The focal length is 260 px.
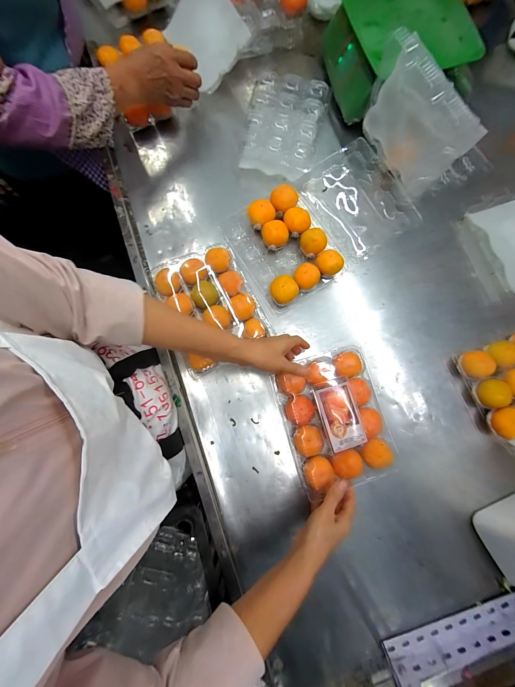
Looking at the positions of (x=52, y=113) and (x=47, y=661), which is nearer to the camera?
(x=47, y=661)

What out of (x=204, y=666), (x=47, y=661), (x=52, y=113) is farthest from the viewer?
(x=52, y=113)

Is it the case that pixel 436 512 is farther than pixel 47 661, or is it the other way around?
pixel 436 512

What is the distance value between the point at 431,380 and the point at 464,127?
0.398 m

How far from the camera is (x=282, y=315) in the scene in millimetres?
518

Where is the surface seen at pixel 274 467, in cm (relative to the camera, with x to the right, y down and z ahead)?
(3.1, 22.4, 46.5)

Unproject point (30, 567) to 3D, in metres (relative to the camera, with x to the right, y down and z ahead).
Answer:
(-0.139, 0.137, 0.158)

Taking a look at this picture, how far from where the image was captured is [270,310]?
51.6cm

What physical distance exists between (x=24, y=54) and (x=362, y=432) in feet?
2.635

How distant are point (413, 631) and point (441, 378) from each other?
0.416m

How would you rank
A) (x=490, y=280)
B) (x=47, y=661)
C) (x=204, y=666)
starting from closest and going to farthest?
(x=47, y=661), (x=204, y=666), (x=490, y=280)

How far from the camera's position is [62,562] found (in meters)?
0.174

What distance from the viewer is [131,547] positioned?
218mm

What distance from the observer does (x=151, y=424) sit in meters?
0.373

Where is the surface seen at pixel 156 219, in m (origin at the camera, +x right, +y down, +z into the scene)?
(-0.219, -0.271, 0.563)

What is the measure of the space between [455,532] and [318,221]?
622 mm

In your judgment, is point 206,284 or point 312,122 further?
point 312,122

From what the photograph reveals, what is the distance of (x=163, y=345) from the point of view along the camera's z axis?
350 mm

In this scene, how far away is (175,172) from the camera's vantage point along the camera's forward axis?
57.8cm

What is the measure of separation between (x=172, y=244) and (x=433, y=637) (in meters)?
0.829

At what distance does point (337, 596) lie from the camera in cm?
43.1

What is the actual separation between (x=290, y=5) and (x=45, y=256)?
2.417 feet

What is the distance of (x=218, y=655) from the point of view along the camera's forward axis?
268mm
